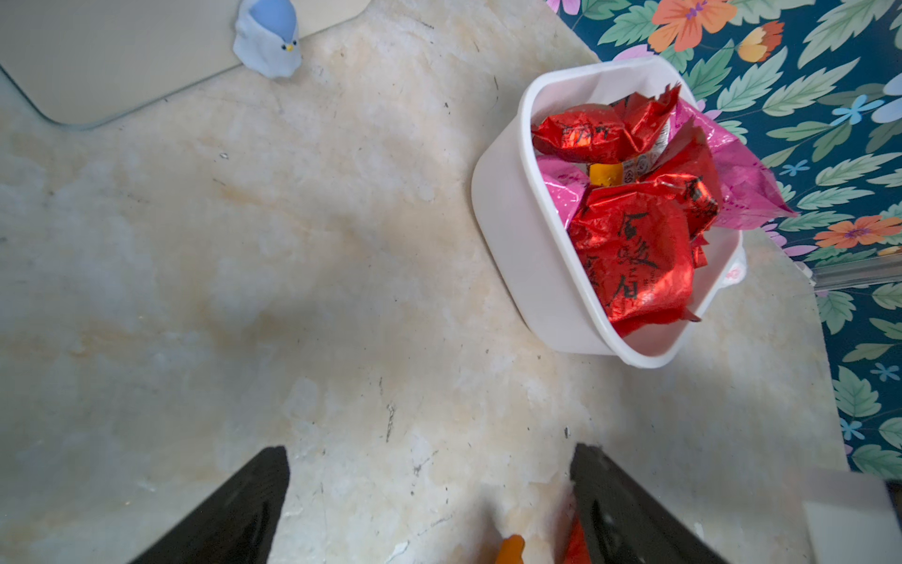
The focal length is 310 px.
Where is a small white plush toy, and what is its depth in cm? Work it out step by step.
Position in the image: (264, 48)
Edge pixels: (235, 39), (297, 39)
Apparent size = 297 - 235 = 62 px
Physical size ≈ 2.6 cm
Depth = focal length × physical size / apparent size = 310 × 2.6 / 62 = 13.0 cm
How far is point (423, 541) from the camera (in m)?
0.157
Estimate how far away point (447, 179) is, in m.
0.211
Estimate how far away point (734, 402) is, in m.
0.346
